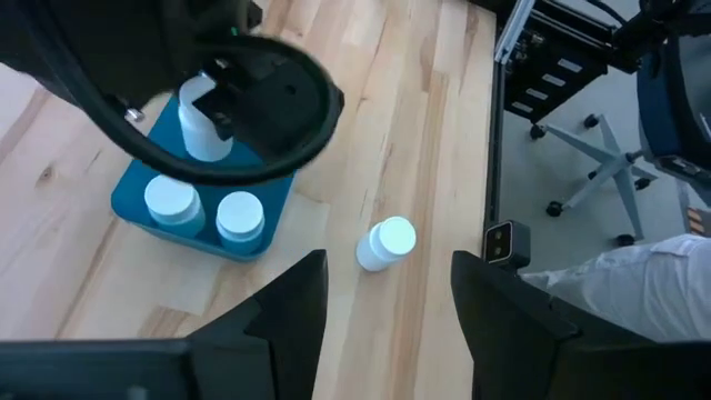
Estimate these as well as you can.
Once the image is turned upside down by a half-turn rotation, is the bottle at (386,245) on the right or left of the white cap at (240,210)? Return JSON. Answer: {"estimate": "left"}
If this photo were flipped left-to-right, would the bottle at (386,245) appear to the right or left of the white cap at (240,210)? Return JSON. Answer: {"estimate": "left"}
